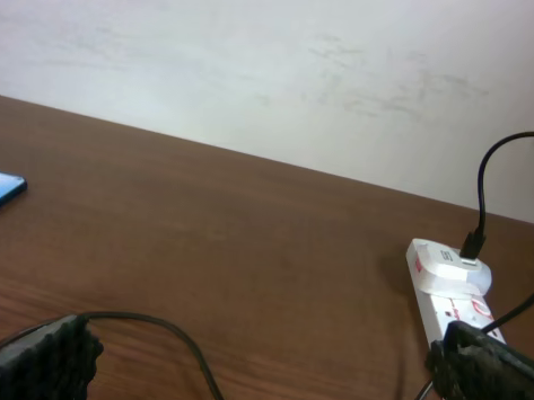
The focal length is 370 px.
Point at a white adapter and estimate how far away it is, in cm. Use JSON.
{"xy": [451, 277], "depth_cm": 35.0}
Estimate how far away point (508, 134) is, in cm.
55.7
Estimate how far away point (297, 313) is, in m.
0.335
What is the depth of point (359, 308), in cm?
35.7
